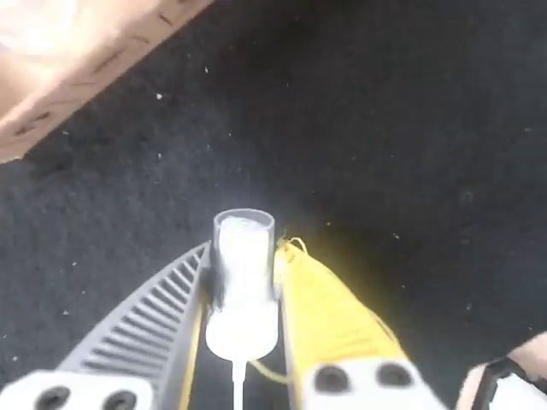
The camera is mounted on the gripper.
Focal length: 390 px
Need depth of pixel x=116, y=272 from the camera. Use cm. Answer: Close to 18.5 cm.
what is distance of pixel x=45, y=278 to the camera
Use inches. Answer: It's 7.3 in away.
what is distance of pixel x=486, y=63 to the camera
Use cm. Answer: About 16.2 cm.
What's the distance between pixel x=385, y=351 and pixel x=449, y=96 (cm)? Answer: About 12.4 cm apart.
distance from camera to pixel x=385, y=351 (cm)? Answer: 8.3 cm.
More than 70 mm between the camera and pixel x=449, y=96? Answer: yes
